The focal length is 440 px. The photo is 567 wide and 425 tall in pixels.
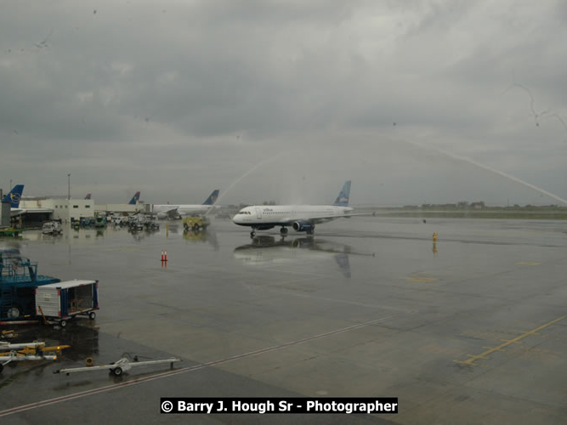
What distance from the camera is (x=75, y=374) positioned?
12502mm

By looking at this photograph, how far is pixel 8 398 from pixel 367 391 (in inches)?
348

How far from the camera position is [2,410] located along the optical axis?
33.7ft

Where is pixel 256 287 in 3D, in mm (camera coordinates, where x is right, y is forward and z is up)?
(-1547, 25166, -4313)

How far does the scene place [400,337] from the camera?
15589mm

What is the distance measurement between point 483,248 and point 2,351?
145 feet

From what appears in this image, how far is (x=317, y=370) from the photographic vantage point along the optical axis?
12.4 meters

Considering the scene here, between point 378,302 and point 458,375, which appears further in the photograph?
point 378,302

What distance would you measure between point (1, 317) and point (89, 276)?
463 inches

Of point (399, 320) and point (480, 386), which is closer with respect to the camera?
point (480, 386)

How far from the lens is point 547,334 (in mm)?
15675

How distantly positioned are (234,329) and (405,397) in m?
7.95

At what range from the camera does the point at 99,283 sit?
88.1 ft

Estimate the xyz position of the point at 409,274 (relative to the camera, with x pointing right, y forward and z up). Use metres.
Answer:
(8.66, 29.94, -4.25)

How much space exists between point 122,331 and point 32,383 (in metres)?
4.91

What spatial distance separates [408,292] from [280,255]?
18117 mm

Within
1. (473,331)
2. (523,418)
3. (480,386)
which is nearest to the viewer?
(523,418)

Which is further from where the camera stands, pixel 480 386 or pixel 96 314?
pixel 96 314

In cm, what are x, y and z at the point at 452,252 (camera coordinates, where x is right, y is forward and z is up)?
(1665, 4270, -399)

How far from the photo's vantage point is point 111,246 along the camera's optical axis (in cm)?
4925

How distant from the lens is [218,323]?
699 inches

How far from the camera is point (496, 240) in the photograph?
55537 millimetres

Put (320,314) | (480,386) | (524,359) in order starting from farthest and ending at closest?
(320,314) → (524,359) → (480,386)
